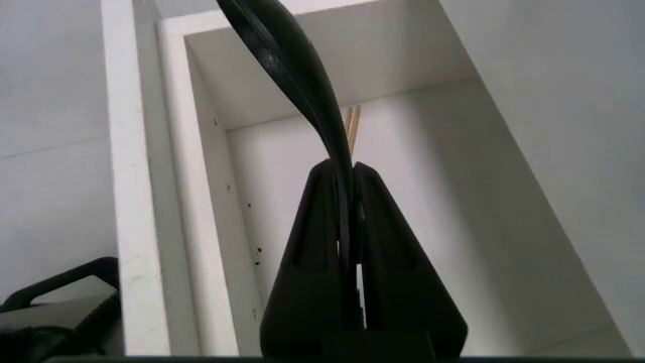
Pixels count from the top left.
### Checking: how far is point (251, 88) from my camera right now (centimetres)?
29.6 centimetres

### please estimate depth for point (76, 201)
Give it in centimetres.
71.9 centimetres

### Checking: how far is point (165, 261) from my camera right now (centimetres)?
14.6 centimetres

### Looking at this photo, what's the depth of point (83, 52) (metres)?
0.841 metres

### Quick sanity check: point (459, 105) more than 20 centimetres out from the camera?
Yes

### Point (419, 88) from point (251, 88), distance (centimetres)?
17.6 centimetres

